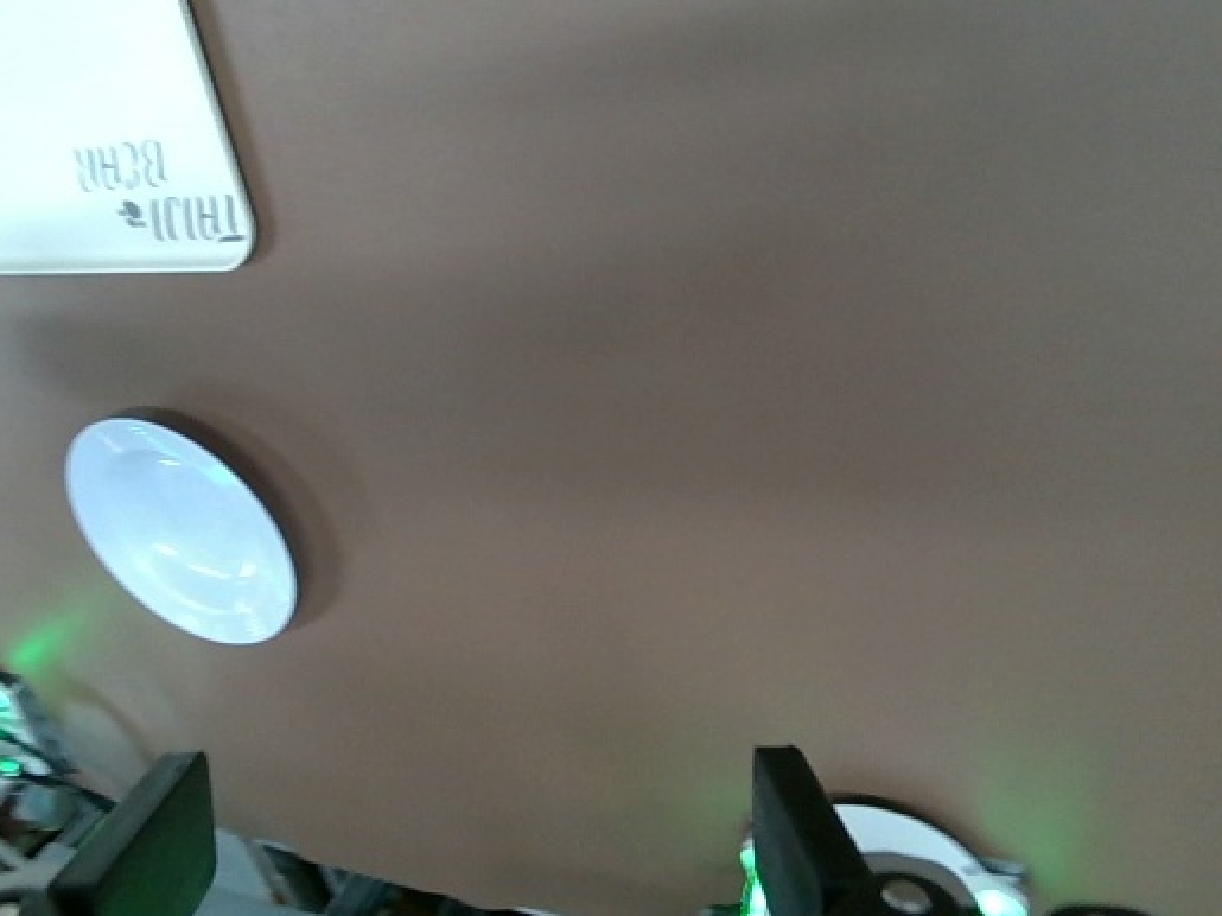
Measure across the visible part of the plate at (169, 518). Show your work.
True size ≈ 22.0 cm
Edges: (82, 432), (280, 630)
Apparent size = √((280 - 82)² + (630 - 432)²) = 280 px
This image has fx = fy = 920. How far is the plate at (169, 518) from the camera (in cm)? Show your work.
Distance from the camera = focal length · true size / apparent size = 920 · 22.0 / 280 = 72.3 cm
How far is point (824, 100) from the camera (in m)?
0.419
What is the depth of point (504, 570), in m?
0.656
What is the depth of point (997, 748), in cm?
56.5
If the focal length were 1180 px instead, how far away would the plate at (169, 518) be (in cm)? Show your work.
Distance from the camera = focal length · true size / apparent size = 1180 · 22.0 / 280 = 92.7 cm
